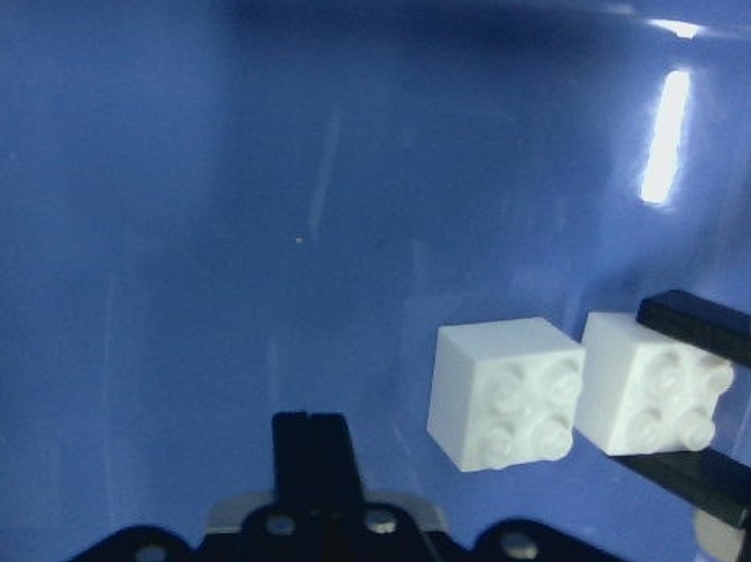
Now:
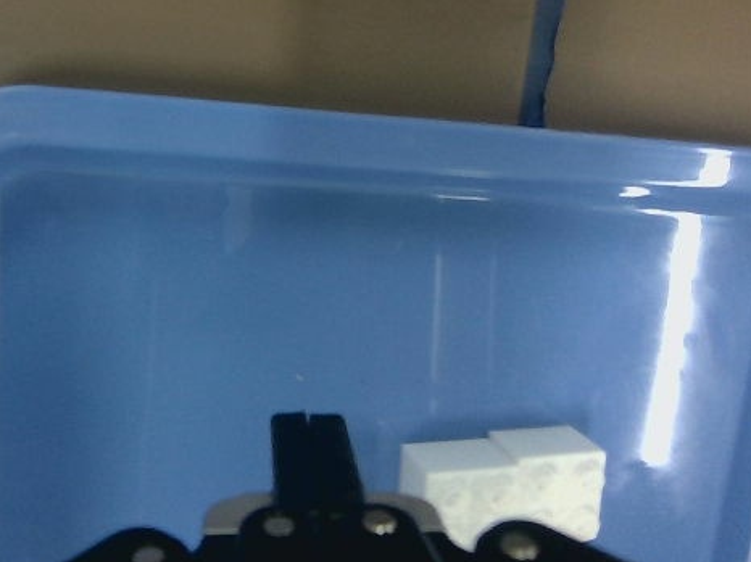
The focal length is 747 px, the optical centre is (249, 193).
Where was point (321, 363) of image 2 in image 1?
[338, 226]
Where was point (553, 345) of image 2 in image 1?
[622, 202]
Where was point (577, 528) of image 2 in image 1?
[649, 423]
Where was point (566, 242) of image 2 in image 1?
[646, 68]
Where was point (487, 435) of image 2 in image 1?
[544, 314]
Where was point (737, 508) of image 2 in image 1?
out of view
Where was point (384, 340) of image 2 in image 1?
[418, 196]
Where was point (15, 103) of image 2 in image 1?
out of view
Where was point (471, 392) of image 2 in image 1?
[522, 261]
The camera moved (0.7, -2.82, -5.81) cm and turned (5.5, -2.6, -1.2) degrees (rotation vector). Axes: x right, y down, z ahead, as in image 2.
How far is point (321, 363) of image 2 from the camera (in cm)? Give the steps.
In image 1: (338, 226)
Lens distortion: small
With the camera's turn undone = (338, 226) rotated by (-5.5, 2.6, 1.2) degrees = (372, 301)
Parallax in y = 301 - 363 = -62 px
Pixels from centre = 301 - 193 = 108 px
Depth = (focal length × move down - pixels from centre × move ahead) / parallax = (747 × (-2.82) - 108 × (-5.81)) / (-62) = (-2106.54 - (-627.48)) / (-62) = -1479.06 / (-62) = 23.9 cm
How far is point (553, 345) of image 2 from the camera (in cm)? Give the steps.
In image 1: (622, 202)
Lens distortion: small
With the camera's turn undone = (622, 202) rotated by (-5.5, 2.6, 1.2) degrees = (667, 284)
Parallax in x = 667 - 553 = 114 px
Pixels from centre = 667 - 249 = 418 px
Depth = (focal length × move right - pixels from centre × move ahead) / parallax = (747 × 0.7 - 418 × (-5.81)) / 114 = (522.9 - (-2428.58)) / 114 = 2951.48 / 114 = 25.9 cm
